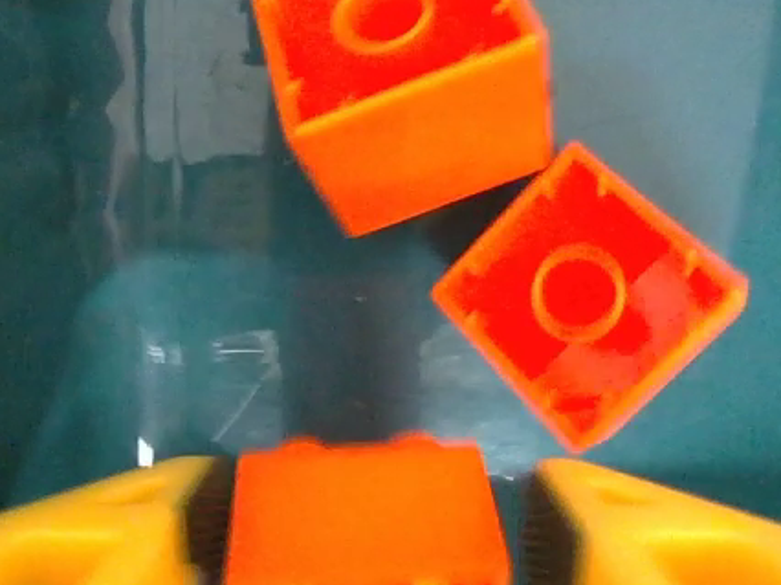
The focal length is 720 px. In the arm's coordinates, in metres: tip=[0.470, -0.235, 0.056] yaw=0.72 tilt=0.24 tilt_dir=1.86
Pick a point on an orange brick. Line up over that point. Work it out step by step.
Orange brick: pixel (367, 554)
Going straight down, the gripper lands at: (374, 492)
Gap right in the image ≈ -0.002 m
Gap up in the image ≈ 0.005 m (measured parallel to the ground, though from here the point appears below the landing spot)
Image right, in the arm's axes = (cos(yaw), sin(yaw)) = (cos(0.72), sin(0.72)) = (0.752, 0.659)
Image up, in the arm's axes = (-sin(yaw), cos(yaw)) = (-0.659, 0.752)
Move = gap right × image right + gap up × image up = -0.002 × (0.752, 0.659) + 0.005 × (-0.659, 0.752) = (-0.005, 0.002) m
Target = tip + move = (0.470, -0.235) + (-0.005, 0.002) = (0.465, -0.233) m
Length of the move = √((-0.005)² + 0.002²) = 0.005 m
Lined up before moving (within 0.02 m)? 0.005 < 0.02, so yes
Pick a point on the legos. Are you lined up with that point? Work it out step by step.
Legos: pixel (402, 57)
Going straight down, the gripper lands at: (374, 492)
Gap right in the image ≈ 0.005 m
Gap up in the image ≈ 0.054 m
Image right, in the arm's axes = (cos(yaw), sin(yaw)) = (cos(0.72), sin(0.72)) = (0.752, 0.659)
Image up, in the arm's axes = (-sin(yaw), cos(yaw)) = (-0.659, 0.752)
Move = gap right × image right + gap up × image up = 0.005 × (0.752, 0.659) + 0.054 × (-0.659, 0.752) = (-0.032, 0.044) m
Target = tip + move = (0.470, -0.235) + (-0.032, 0.044) = (0.438, -0.191) m
Length of the move = √((-0.032)² + 0.044²) = 0.054 m
Lined up (within 0.02 m)? 0.054 ≥ 0.02, so no
